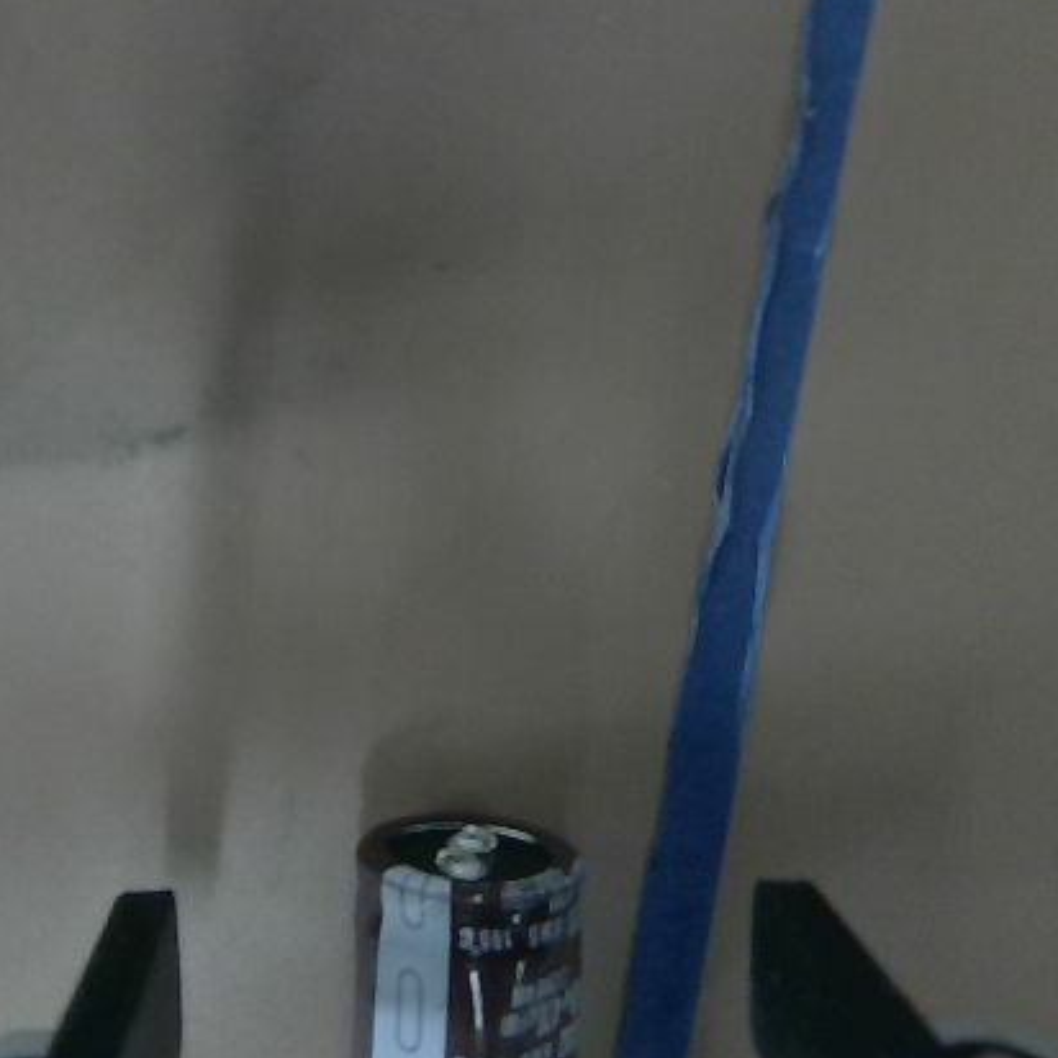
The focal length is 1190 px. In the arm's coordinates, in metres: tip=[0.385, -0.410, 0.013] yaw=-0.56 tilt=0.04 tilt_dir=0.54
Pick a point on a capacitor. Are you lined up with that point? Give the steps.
Capacitor: pixel (471, 902)
Going straight down, the gripper lands at: (458, 936)
Gap right in the picture ≈ 0.000 m
Gap up in the picture ≈ 0.011 m
Picture right, in the arm's axes = (cos(yaw), sin(yaw)) = (cos(-0.56), sin(-0.56)) = (0.847, -0.531)
Picture up, in the arm's axes = (-sin(yaw), cos(yaw)) = (0.531, 0.847)
Move = gap right · picture right + gap up · picture up = 0.000 · (0.847, -0.531) + 0.011 · (0.531, 0.847) = (0.006, 0.009) m
Goal = tip + move = (0.385, -0.410) + (0.006, 0.009) = (0.391, -0.401) m
Length of the move = √(0.006² + 0.009²) = 0.011 m
Lined up (within 0.02 m)? 0.011 < 0.02, so yes
